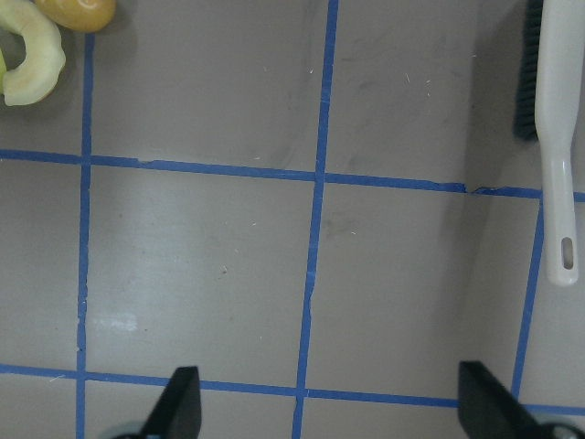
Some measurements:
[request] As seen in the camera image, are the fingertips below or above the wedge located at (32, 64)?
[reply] Below.
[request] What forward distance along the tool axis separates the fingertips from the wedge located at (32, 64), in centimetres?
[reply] About 25.8 centimetres.
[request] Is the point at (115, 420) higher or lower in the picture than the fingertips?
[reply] Lower.
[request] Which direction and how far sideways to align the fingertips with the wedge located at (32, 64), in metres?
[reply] Left 0.263 metres.
